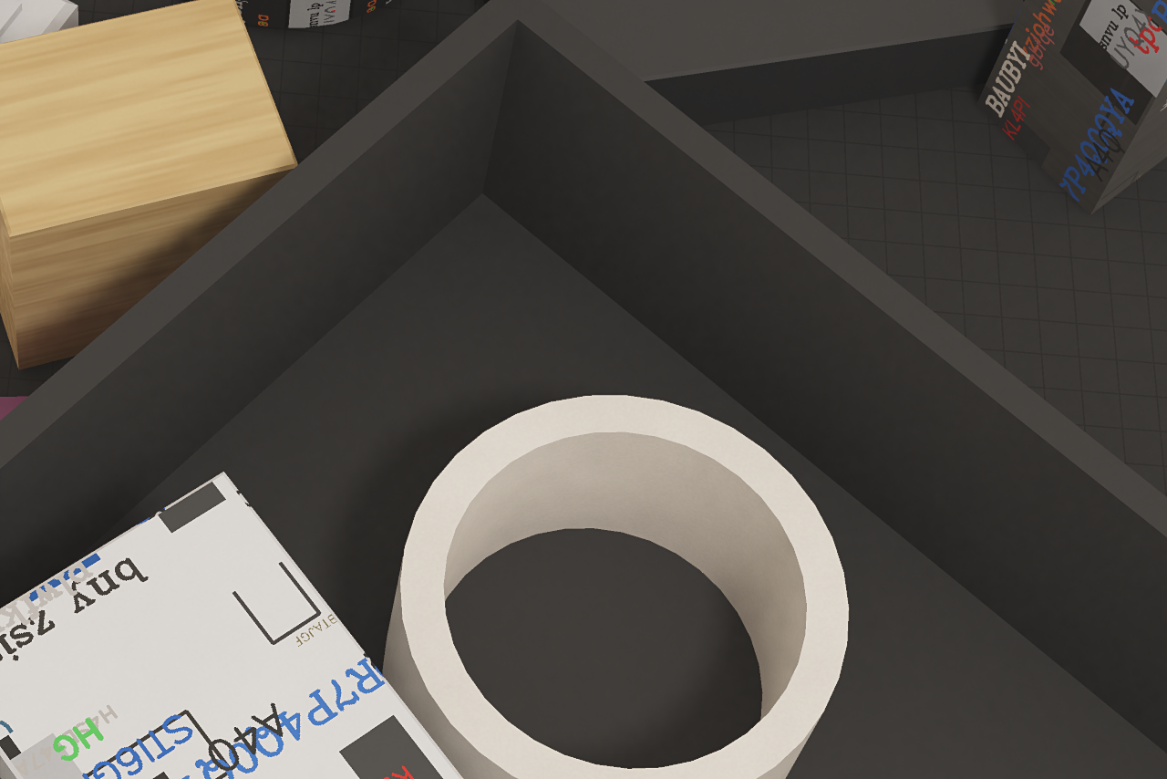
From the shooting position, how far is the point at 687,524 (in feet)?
2.090

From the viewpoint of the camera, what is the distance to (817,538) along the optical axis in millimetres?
603

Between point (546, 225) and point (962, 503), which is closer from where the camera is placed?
point (962, 503)

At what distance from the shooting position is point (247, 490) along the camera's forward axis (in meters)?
0.643

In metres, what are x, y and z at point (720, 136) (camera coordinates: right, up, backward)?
(0.034, 0.063, -0.710)

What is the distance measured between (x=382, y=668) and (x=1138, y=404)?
0.198m

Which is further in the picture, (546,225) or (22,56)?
(546,225)

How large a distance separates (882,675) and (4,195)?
22.0 cm

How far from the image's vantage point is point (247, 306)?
60.9 centimetres

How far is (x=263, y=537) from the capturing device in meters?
0.553

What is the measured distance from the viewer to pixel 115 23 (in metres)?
0.629

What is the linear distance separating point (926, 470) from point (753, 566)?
45mm

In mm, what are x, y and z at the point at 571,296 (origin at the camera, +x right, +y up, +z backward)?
(-3, 22, -678)

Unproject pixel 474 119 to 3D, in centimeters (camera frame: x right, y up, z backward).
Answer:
(-2.5, 6.1, -64.7)

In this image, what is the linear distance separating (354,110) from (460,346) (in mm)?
71

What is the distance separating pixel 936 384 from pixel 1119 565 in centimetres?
5.4

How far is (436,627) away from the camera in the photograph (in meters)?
0.581

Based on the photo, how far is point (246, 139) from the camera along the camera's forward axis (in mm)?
619

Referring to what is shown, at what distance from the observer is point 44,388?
568mm

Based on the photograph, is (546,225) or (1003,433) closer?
(1003,433)

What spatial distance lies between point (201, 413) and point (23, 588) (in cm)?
5.5
